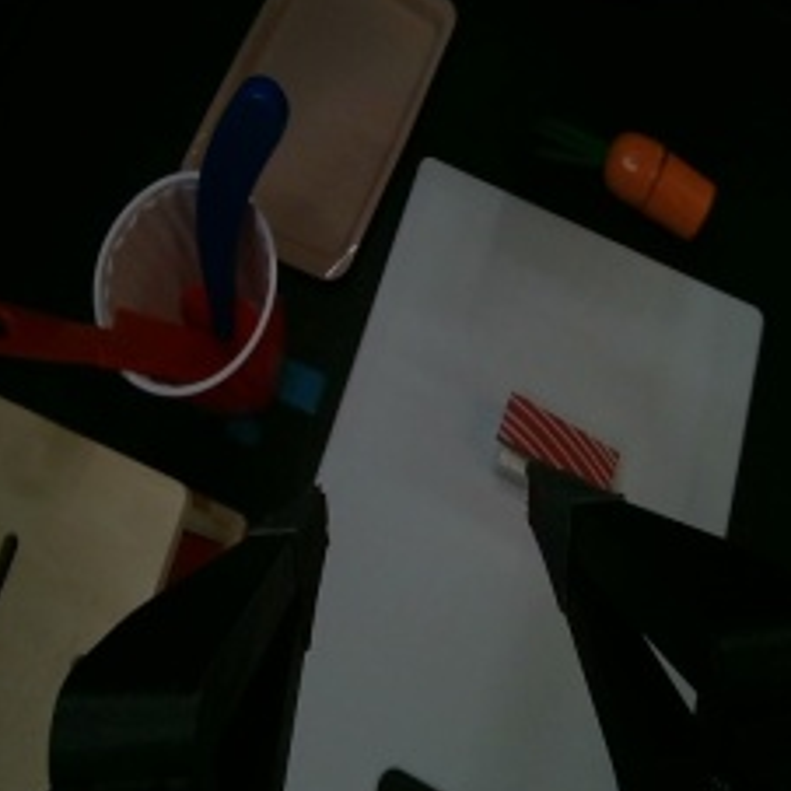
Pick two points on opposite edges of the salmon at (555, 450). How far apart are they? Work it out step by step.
Real size ≈ 7.3 cm
Edges: (501, 424), (614, 480)
Size in the image = √((614 - 501)² + (480 - 424)²) = 126 px
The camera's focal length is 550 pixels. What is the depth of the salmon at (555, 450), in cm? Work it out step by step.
Distance from the camera = focal length · real size / size in the image = 550 · 7.3 / 126 = 31.9 cm
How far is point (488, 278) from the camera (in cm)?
37.5
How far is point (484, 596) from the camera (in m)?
0.345
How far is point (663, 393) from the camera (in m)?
0.359
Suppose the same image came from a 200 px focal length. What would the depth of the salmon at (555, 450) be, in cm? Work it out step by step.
Distance from the camera = focal length · real size / size in the image = 200 · 7.3 / 126 = 11.6 cm
